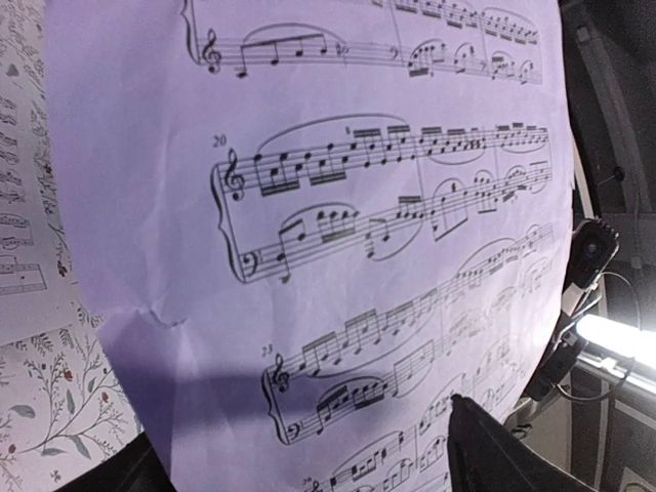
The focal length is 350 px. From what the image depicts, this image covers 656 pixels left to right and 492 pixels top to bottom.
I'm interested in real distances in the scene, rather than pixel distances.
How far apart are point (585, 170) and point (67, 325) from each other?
7.949 ft

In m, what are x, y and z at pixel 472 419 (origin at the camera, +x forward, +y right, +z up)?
(0.076, 0.037, -0.045)

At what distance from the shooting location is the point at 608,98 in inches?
62.67

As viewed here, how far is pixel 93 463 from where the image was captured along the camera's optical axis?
0.22 m

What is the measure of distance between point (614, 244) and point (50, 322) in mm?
488

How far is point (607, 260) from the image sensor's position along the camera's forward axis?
213 mm

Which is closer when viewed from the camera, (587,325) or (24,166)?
(24,166)

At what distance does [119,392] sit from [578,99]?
246.0cm

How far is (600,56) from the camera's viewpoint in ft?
4.92

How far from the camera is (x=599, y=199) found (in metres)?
1.77

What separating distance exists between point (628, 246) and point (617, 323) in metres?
1.92

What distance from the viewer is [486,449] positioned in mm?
66

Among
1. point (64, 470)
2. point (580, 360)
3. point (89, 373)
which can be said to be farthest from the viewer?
point (580, 360)

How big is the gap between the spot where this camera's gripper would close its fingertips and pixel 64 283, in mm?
340

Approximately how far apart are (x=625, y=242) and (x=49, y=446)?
2785 millimetres

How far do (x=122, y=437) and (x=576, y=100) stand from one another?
246.1 cm

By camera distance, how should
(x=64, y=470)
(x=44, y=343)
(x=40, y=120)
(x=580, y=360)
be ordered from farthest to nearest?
(x=580, y=360), (x=40, y=120), (x=44, y=343), (x=64, y=470)

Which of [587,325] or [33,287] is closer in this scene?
[33,287]

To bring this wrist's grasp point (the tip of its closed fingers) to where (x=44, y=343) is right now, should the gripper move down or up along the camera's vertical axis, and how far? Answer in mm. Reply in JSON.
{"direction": "down", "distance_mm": 38}

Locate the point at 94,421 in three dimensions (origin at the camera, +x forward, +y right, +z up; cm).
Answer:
(25.1, -21.7, -17.0)

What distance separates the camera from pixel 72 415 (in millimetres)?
225

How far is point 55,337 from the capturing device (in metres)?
0.25

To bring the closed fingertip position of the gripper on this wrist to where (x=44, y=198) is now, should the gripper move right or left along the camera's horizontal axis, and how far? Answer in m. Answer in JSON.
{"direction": "left", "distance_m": 0.310}

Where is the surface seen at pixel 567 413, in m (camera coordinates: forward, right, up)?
(2.545, 2.353, -1.670)

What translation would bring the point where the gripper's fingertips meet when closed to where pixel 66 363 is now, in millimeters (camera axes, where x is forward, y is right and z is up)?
(157, -241, -62)

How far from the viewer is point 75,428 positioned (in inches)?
8.65

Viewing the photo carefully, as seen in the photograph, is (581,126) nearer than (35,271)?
No
